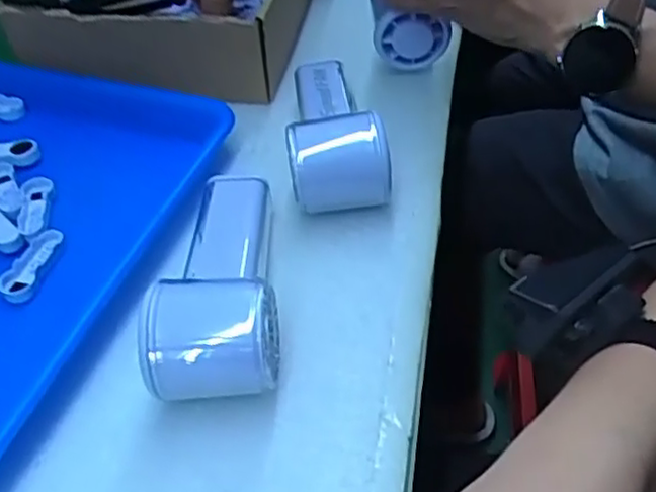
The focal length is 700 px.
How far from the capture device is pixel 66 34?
0.526m

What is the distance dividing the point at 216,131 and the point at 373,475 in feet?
0.911

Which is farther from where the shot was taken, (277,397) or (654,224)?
(654,224)

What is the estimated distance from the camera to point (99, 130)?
53.0 cm

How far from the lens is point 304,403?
1.159 feet

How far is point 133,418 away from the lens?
361 mm

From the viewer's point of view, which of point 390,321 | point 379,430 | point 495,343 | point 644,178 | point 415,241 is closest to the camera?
point 379,430

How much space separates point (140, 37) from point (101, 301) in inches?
8.31

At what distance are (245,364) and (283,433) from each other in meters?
0.039

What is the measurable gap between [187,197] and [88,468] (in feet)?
0.557

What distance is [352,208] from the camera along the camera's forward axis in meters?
0.441

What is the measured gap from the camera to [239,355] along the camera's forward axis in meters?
0.338

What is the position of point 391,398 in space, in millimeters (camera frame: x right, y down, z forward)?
(32, 77, 353)

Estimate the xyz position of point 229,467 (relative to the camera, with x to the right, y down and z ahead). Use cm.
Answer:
(-4.6, 10.3, 33.1)

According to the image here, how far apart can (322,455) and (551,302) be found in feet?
0.426

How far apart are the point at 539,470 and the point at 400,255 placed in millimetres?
222

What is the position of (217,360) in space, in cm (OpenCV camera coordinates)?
(-5.3, 5.5, 34.1)

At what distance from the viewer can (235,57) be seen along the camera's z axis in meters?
0.524

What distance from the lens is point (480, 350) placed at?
1090 millimetres

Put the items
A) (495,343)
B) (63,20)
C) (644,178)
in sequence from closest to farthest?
(63,20) → (644,178) → (495,343)

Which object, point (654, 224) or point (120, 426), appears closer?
point (120, 426)

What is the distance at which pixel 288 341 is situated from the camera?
14.96 inches
